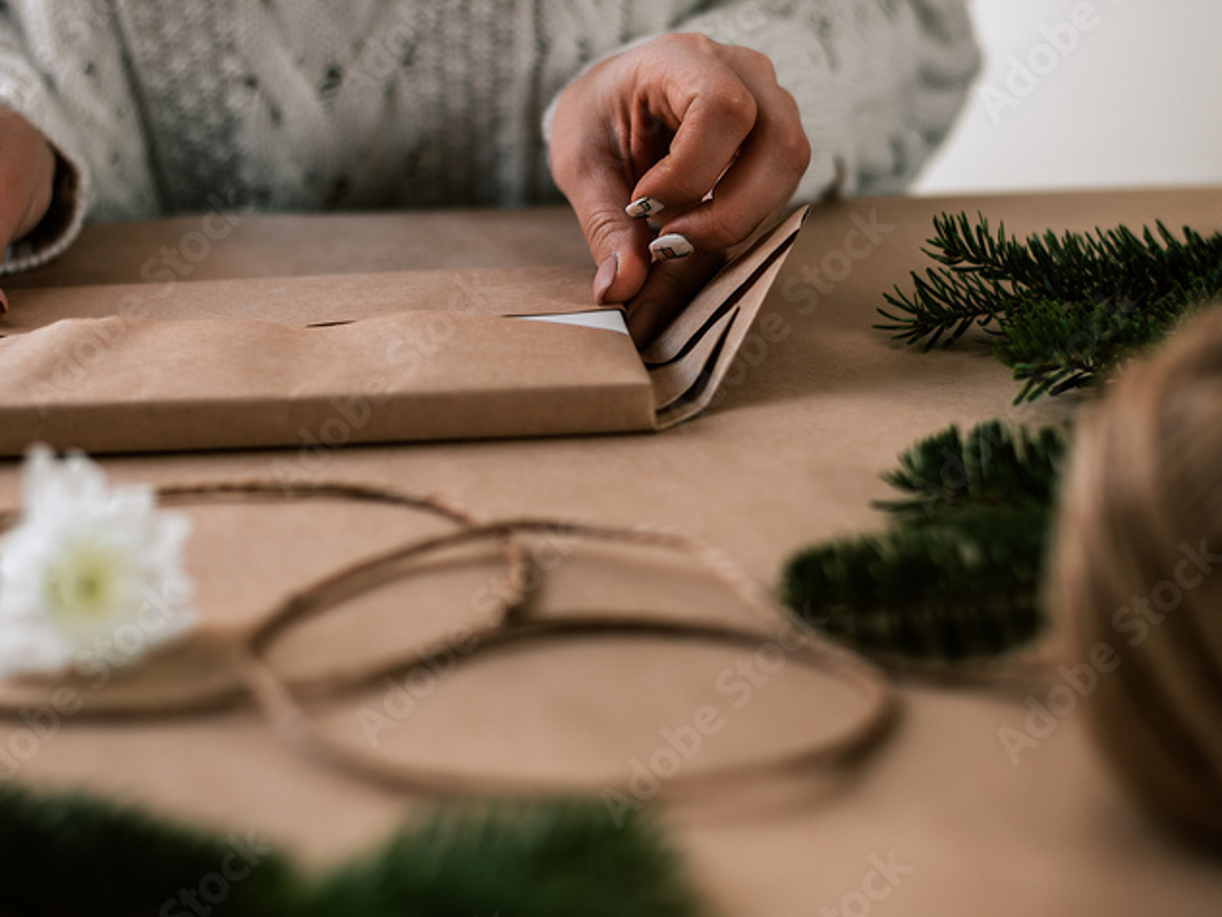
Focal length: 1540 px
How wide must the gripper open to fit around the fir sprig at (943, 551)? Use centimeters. 5.4 centimetres
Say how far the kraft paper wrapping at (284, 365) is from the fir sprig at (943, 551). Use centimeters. 22.8 centimetres
